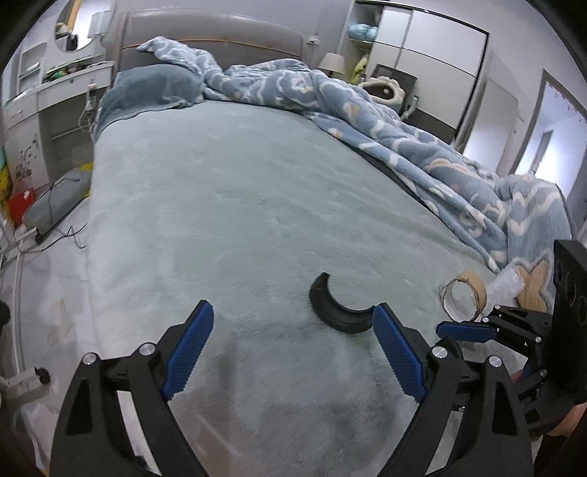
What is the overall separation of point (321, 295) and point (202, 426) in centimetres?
11.8

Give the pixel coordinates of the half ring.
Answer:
(335,311)

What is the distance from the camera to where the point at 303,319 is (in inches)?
6.03

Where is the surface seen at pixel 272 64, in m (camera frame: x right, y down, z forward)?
(-0.132, -1.223, 1.180)

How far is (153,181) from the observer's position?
0.793ft

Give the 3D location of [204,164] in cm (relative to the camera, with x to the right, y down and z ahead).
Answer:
(-12.5, -11.2, 29.1)

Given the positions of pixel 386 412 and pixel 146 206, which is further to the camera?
pixel 146 206

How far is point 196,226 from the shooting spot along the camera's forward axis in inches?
7.87

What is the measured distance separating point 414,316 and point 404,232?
0.431 ft

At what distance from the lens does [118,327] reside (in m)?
0.122

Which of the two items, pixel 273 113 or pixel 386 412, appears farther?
pixel 273 113

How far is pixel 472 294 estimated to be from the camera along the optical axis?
0.672 feet

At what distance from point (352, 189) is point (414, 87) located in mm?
1950

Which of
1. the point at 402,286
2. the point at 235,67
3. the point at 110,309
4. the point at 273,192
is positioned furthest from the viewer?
the point at 235,67

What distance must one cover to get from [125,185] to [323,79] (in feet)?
2.113

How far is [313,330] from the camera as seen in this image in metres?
0.148

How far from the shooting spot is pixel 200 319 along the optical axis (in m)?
0.098

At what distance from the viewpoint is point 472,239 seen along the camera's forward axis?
287 mm
